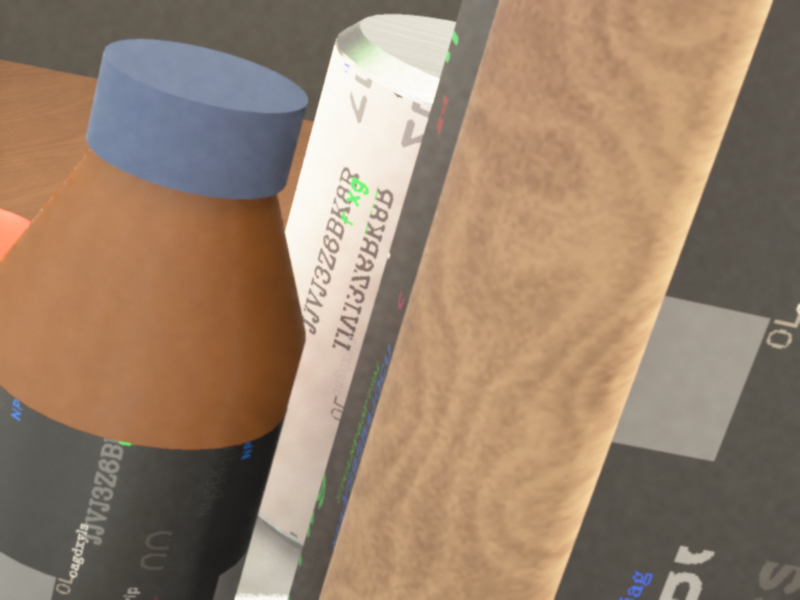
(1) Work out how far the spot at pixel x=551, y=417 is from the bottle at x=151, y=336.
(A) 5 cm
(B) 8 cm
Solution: (B)
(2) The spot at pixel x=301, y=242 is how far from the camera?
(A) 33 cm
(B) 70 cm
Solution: (A)
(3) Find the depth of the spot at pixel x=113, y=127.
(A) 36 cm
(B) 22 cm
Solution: (B)
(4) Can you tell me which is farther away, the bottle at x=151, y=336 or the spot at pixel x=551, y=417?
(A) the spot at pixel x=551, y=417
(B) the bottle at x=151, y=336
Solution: (B)
